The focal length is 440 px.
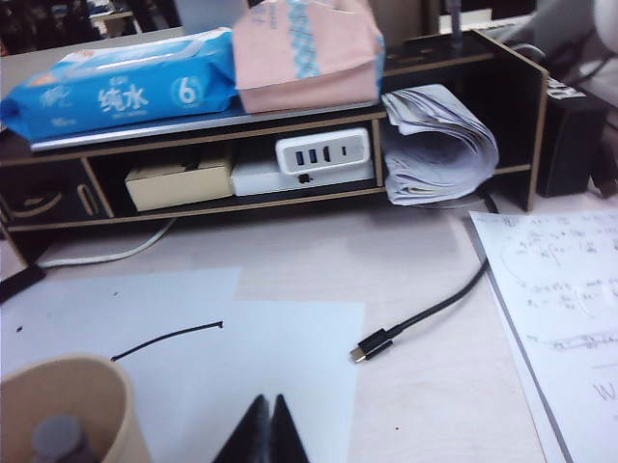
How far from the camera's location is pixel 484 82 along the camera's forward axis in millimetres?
434

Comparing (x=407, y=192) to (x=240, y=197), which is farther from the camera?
(x=240, y=197)

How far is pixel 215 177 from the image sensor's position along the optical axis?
1.282 feet

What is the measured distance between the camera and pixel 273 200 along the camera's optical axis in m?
0.389

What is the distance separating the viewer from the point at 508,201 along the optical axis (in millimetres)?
404

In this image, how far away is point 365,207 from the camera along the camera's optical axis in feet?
1.422

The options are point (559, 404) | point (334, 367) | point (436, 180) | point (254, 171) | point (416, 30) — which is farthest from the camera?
point (416, 30)

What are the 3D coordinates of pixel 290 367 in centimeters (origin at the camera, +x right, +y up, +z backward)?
(-1.6, -8.8, -28.0)

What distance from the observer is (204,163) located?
15.45 inches

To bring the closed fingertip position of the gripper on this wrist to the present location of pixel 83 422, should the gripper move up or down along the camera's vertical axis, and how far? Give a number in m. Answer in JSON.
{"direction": "down", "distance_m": 0.046}

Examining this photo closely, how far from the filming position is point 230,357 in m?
0.295

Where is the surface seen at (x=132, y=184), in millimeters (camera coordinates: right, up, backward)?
(-160, 40, -387)

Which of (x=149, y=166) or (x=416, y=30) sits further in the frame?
(x=416, y=30)

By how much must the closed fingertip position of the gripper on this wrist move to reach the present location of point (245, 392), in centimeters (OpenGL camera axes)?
(-3.3, -6.2, -17.4)

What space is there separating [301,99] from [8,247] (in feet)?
1.207

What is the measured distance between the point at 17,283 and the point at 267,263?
8.95 inches

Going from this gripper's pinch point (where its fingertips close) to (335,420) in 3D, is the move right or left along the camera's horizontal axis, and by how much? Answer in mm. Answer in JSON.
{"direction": "right", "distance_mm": 21}

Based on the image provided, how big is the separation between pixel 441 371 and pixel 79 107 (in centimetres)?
33.3

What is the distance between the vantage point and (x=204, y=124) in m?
0.358

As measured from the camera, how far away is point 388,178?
1.173 feet

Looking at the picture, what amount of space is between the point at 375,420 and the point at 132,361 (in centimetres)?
17.2

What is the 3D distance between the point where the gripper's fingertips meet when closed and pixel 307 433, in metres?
0.162

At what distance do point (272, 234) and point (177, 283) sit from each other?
0.319 feet

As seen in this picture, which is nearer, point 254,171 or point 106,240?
point 254,171

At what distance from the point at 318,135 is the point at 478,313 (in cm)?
18.3

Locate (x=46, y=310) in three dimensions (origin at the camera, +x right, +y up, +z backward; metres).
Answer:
(-0.224, -0.067, -0.369)

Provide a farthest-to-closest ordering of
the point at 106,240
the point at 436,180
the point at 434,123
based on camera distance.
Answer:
the point at 106,240
the point at 436,180
the point at 434,123
